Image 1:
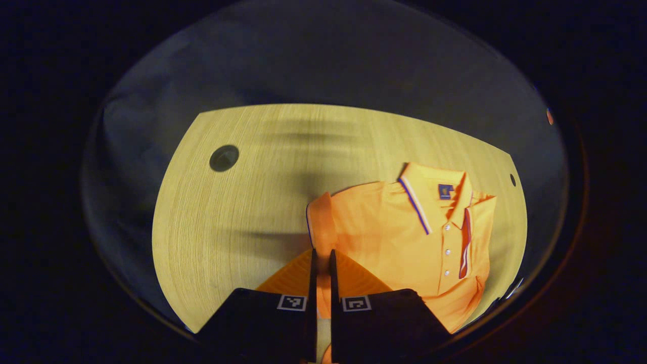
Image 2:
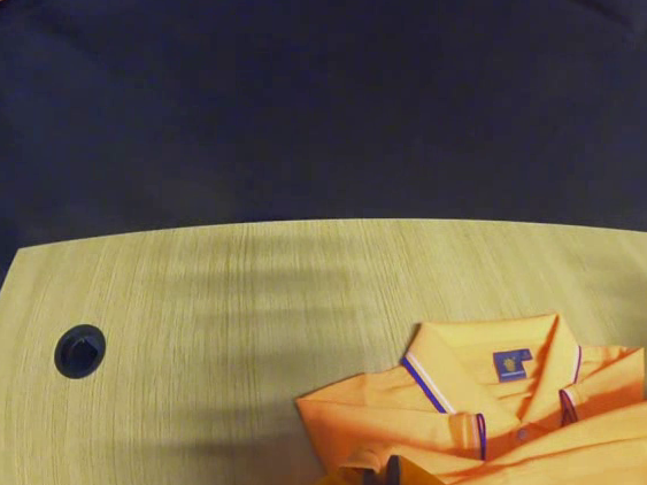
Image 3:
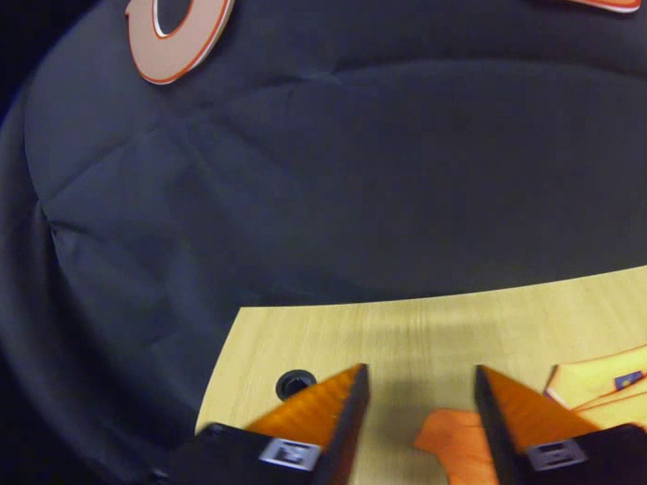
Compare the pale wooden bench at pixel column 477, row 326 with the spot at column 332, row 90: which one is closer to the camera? the spot at column 332, row 90
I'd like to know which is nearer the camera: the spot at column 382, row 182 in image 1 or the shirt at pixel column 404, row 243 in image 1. the shirt at pixel column 404, row 243 in image 1
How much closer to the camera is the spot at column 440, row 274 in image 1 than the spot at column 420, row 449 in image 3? 68mm
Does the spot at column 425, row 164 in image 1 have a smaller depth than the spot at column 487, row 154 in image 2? yep
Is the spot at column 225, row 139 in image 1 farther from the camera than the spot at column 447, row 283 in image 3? nope
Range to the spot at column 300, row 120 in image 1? 286mm
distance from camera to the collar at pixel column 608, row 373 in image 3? 195mm
